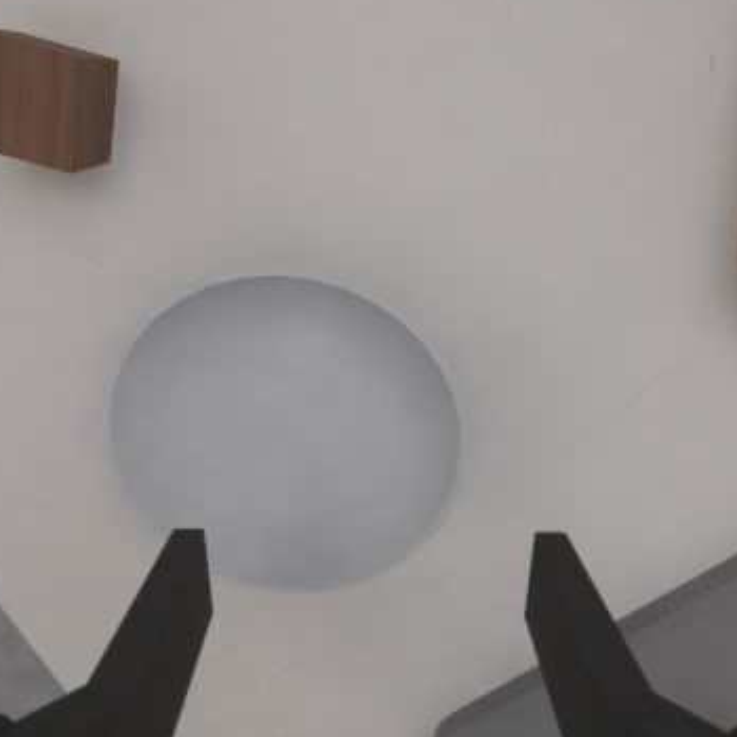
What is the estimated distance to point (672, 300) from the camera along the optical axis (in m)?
0.231

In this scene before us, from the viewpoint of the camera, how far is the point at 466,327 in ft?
0.776

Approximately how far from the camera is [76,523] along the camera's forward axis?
0.894ft

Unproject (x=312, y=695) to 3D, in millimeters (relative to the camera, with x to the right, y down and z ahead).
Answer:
(-26, 153, 305)

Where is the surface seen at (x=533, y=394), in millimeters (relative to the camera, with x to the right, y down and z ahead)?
(59, 10, 245)

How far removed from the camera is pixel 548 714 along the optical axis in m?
0.301

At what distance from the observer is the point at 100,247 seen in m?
0.230

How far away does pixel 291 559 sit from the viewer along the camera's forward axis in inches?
9.96

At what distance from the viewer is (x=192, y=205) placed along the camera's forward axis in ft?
0.734

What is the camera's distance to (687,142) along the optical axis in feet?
0.698

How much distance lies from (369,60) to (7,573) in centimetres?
24.8
